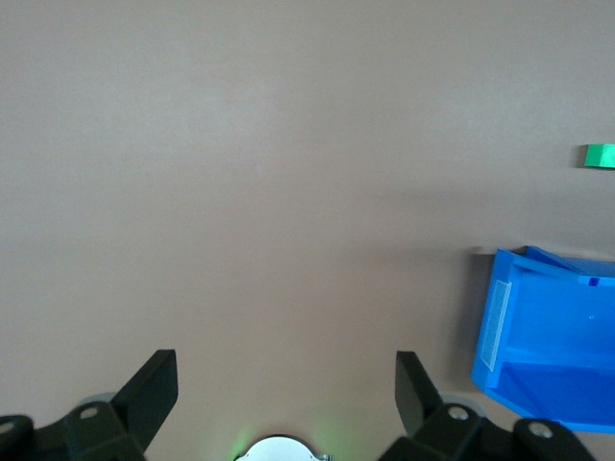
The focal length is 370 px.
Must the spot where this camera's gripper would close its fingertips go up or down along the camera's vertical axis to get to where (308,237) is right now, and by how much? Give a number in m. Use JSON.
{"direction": "up", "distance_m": 0.057}

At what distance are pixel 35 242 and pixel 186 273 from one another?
27.5cm

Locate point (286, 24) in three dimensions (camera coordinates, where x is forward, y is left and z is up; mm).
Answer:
(562, 36, 319)

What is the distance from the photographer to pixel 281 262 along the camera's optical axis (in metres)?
0.65

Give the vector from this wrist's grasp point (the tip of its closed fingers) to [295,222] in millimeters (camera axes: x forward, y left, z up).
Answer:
(469, 15, 83)

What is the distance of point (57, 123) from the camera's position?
608 millimetres

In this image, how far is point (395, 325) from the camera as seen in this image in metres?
0.67

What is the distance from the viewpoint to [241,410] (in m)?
0.72

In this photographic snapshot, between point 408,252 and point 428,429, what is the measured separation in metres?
0.56

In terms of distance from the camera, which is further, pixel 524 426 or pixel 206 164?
pixel 206 164

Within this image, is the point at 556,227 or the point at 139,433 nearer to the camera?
the point at 139,433

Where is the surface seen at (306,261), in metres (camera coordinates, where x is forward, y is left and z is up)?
(0.648, 0.007, -0.047)

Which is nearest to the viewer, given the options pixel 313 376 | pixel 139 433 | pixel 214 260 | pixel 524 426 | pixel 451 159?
pixel 524 426

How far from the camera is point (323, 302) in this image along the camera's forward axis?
663mm

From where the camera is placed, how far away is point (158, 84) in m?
0.59

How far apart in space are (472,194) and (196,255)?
1.573 feet

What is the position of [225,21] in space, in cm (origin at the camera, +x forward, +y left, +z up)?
(56.3, 13.0, 32.5)

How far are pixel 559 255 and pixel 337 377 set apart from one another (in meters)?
0.45

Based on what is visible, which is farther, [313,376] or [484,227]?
[313,376]

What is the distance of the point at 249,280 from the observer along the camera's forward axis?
2.160 ft

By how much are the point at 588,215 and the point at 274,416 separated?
0.67 metres

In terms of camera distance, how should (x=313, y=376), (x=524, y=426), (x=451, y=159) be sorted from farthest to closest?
1. (x=313, y=376)
2. (x=451, y=159)
3. (x=524, y=426)

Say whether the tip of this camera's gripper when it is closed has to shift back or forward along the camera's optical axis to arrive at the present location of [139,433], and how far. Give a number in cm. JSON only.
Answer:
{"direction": "back", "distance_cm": 4.3}

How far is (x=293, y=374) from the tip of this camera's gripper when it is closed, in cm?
56.9

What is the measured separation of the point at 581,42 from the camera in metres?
0.56

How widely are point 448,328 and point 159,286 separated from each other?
0.53 metres

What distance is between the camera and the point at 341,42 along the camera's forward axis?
56.6 centimetres
